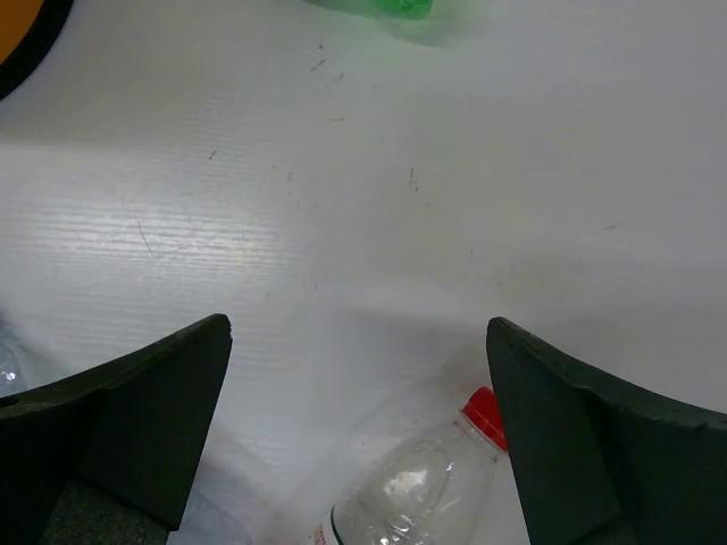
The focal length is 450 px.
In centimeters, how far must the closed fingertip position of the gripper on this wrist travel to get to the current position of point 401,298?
11.1

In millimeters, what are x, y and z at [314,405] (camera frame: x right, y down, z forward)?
(-34, 79, 257)

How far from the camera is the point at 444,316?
0.849 ft

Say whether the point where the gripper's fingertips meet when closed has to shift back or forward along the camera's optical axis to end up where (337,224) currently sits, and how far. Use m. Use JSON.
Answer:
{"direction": "forward", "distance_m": 0.108}

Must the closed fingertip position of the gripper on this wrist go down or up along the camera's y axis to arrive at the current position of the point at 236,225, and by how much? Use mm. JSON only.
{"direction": "up", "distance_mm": 44}

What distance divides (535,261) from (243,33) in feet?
0.706

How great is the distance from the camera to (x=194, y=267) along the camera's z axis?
10.05 inches

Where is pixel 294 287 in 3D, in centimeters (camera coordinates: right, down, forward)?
(-4.5, 1.1, 25.7)

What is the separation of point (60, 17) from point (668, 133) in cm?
35.8

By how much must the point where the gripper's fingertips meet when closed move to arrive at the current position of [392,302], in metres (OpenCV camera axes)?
(0.017, 0.000, 0.109)

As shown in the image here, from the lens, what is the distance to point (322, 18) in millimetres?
257

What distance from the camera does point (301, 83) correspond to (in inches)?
10.11

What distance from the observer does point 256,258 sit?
0.841ft

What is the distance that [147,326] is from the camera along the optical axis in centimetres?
25.5

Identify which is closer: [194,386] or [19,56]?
[194,386]

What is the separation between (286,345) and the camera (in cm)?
25.7

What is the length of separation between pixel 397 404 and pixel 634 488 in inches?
7.90

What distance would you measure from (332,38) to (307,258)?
0.129 metres

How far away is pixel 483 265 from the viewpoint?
10.20 inches

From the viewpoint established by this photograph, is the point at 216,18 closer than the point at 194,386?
No

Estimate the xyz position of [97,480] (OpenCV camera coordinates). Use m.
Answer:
(-0.050, 0.038, 0.080)

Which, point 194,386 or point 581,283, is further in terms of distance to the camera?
point 581,283

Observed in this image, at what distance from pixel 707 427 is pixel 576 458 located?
0.032 metres

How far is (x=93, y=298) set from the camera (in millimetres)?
254

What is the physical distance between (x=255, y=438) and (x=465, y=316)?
0.462ft
